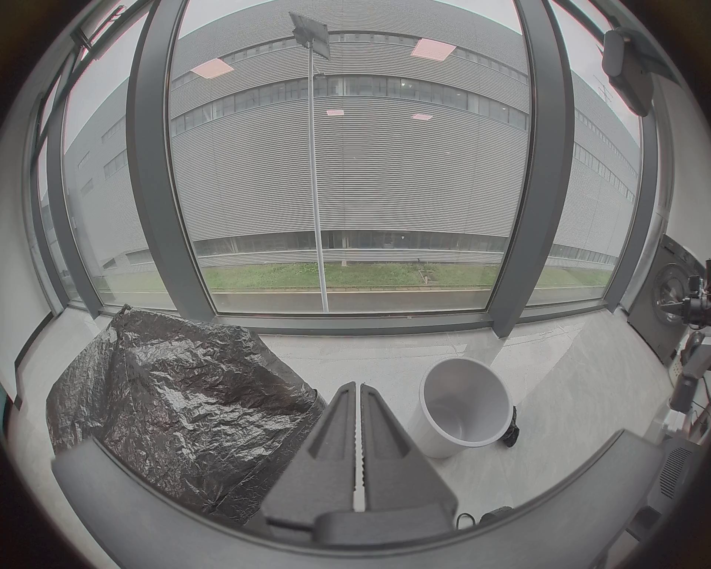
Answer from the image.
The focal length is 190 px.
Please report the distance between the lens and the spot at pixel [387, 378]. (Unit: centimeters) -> It's 64.9 cm away.
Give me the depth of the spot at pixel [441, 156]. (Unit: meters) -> It's 0.538 m away.
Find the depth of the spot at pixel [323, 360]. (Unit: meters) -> The camera is 0.714 m from the spot at pixel [323, 360].
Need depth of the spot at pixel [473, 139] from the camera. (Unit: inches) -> Its depth is about 19.7 in.
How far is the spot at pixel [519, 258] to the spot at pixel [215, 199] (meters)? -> Roughly 1.229 m in a straight line.
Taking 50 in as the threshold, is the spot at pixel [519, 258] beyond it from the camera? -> No
